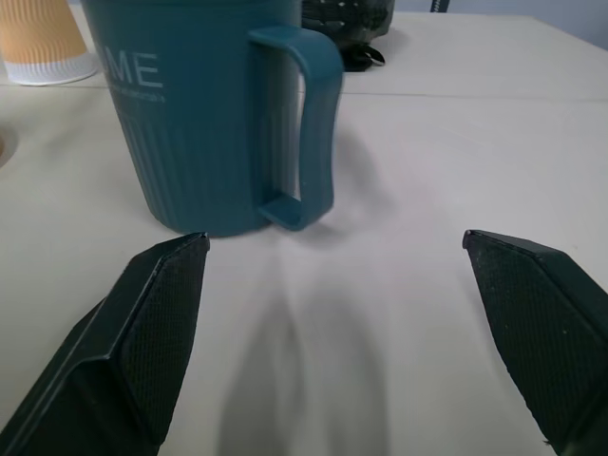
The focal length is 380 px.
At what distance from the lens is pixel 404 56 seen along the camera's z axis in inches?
15.85

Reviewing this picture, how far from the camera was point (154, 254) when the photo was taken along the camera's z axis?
0.251ft

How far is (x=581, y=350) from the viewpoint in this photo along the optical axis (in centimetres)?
6.0

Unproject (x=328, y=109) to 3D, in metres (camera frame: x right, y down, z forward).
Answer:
(0.010, -0.041, 0.130)

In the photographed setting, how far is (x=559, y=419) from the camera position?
2.54 inches

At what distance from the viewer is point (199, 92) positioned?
0.13 m

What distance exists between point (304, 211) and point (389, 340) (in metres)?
0.06

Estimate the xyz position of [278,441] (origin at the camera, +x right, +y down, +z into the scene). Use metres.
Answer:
(-0.006, 0.064, 0.111)

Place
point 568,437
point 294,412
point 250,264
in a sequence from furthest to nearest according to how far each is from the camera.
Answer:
1. point 250,264
2. point 294,412
3. point 568,437

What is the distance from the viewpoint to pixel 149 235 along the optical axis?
6.96 inches

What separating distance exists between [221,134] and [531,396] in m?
0.12

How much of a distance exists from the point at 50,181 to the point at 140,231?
0.238 feet

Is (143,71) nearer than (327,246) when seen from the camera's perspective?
Yes

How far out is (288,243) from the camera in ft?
0.57

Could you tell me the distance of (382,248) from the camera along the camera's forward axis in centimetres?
17.2

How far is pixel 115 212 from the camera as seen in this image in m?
0.19

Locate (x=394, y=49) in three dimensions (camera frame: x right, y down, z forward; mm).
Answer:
(108, -200, 419)

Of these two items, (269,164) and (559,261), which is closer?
(559,261)

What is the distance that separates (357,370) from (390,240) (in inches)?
2.69

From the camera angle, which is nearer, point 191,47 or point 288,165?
point 191,47

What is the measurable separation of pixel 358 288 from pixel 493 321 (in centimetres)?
7.2

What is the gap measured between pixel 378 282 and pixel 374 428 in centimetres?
5.9

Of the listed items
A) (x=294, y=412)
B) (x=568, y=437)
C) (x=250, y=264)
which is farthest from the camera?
(x=250, y=264)
